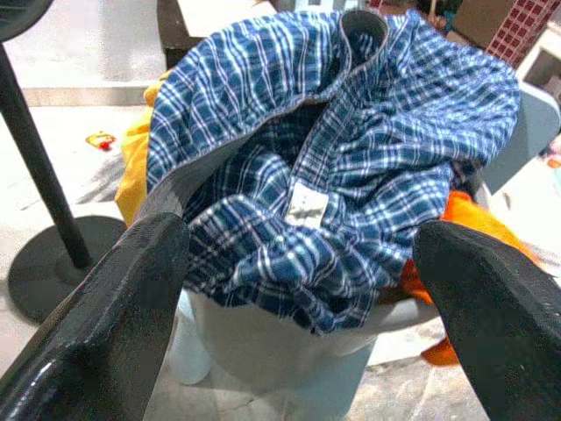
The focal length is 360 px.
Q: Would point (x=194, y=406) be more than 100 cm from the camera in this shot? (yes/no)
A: no
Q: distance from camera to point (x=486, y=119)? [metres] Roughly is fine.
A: 0.36 m
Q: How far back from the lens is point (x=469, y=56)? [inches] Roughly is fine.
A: 17 in
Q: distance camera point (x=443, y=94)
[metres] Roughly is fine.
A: 0.42 m
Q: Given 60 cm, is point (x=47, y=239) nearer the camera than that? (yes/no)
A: no
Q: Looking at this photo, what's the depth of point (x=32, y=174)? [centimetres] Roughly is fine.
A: 63 cm
